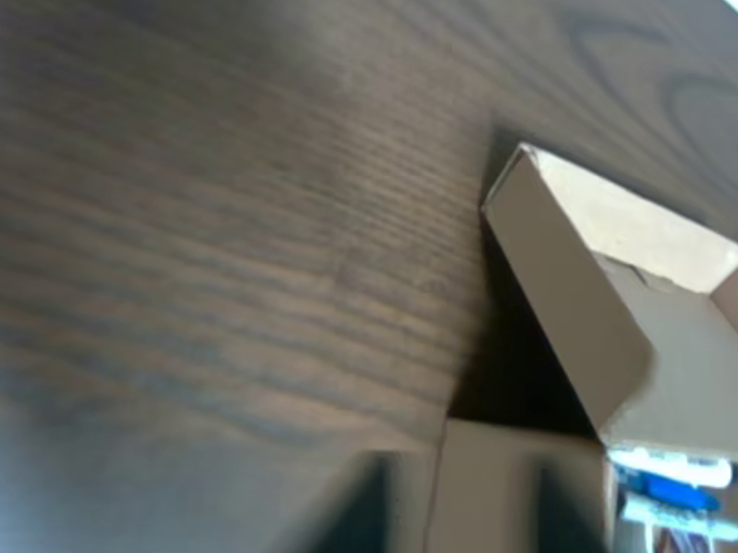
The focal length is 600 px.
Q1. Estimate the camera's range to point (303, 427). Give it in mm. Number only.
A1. 245

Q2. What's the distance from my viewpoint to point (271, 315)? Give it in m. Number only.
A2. 0.241

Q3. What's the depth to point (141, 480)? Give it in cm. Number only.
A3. 21.7

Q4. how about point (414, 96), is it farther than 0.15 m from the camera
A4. Yes

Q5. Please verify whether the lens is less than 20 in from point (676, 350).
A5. Yes

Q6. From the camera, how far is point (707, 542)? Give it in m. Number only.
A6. 0.310

